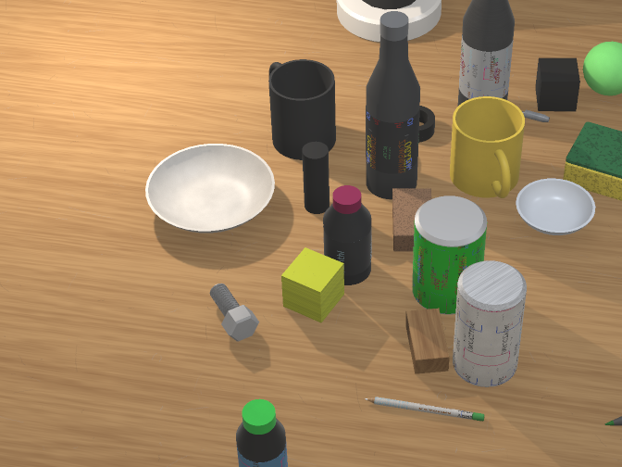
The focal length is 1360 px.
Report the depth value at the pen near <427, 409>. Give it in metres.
1.3 metres
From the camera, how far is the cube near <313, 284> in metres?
1.4 metres
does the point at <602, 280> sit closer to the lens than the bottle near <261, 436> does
nope
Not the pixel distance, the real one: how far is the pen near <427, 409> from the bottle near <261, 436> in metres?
0.2 metres
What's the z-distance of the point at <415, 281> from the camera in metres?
1.4 metres
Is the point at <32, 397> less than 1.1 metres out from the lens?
nope
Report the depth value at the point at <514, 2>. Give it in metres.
1.8 metres
